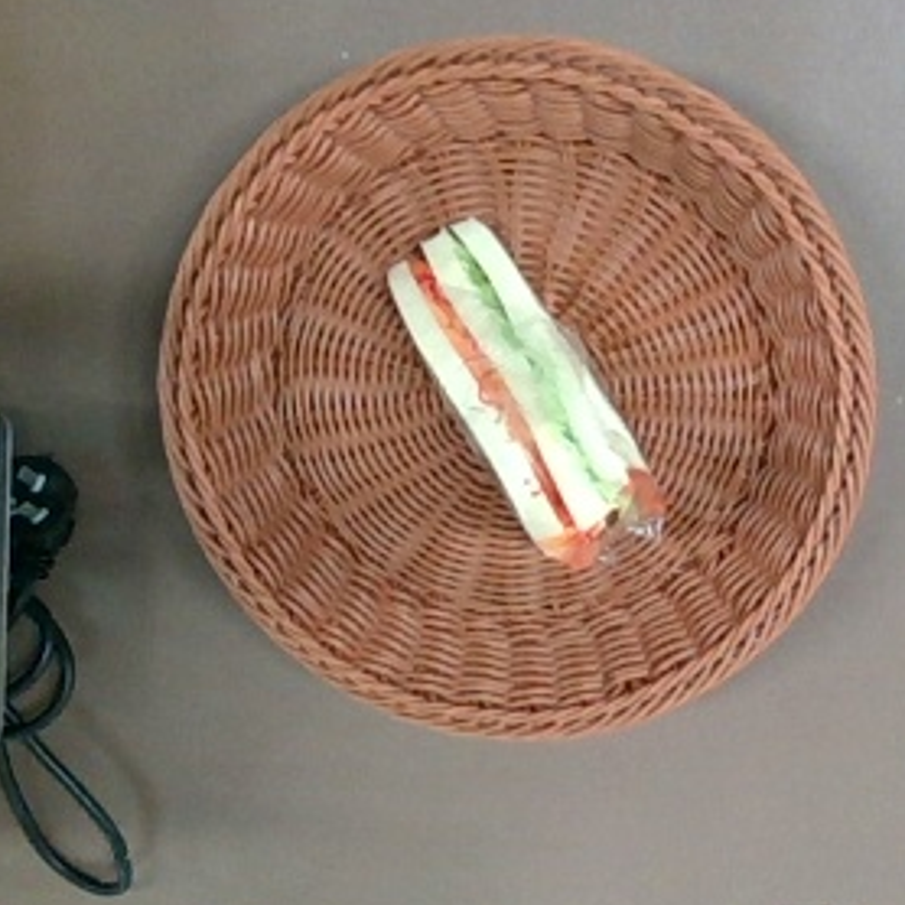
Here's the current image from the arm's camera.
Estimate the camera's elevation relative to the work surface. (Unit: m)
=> The camera is at 0.563 meters.
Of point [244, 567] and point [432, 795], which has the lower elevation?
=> Point [432, 795] is lower.
